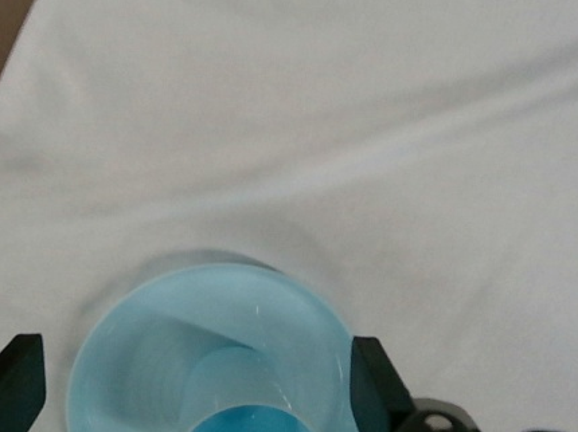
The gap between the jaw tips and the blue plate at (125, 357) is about 18 cm.
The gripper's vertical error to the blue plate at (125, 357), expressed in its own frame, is 7 cm down.
